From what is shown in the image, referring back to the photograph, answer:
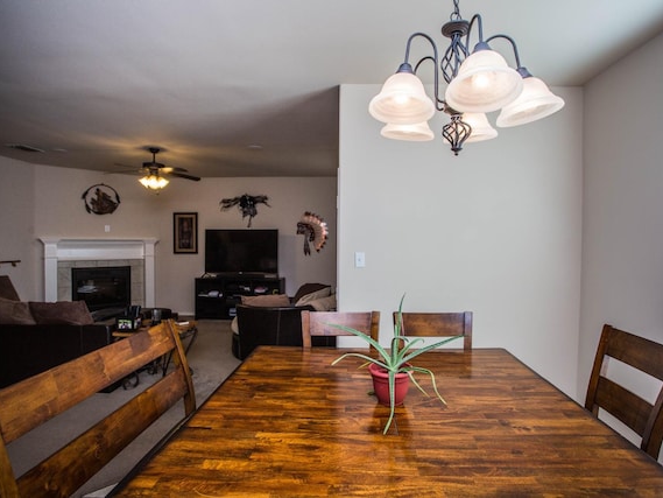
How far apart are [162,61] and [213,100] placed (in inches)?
27.1

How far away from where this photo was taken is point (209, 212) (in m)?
6.65

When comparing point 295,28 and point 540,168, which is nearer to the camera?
point 295,28

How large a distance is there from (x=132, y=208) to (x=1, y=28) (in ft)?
15.6

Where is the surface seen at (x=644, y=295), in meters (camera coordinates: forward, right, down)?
(2.06, 1.86, 0.28)

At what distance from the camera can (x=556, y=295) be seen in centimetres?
267

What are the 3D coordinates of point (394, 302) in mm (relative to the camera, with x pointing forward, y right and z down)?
(2739, 486, 410)

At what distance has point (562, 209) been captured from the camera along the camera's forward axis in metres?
2.65

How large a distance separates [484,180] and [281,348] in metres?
1.95

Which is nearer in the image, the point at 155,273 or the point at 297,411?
the point at 297,411

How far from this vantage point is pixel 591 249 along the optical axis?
2.53 m

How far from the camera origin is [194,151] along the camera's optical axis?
15.7 ft

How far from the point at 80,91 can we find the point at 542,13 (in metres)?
3.25

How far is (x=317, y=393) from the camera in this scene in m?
1.24

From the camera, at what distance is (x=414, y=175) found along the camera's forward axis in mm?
2705

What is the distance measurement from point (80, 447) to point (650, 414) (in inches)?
61.6

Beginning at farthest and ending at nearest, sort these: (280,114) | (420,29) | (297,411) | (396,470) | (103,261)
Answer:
(103,261)
(280,114)
(420,29)
(297,411)
(396,470)

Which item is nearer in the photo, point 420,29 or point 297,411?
point 297,411

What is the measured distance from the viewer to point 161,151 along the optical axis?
4.83 m

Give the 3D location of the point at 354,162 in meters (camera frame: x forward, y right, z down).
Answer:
(2.72, 0.18, -0.65)

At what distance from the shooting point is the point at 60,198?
19.4ft

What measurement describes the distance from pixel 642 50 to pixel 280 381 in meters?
2.72

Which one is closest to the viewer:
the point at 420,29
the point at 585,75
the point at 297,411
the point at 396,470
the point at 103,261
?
the point at 396,470
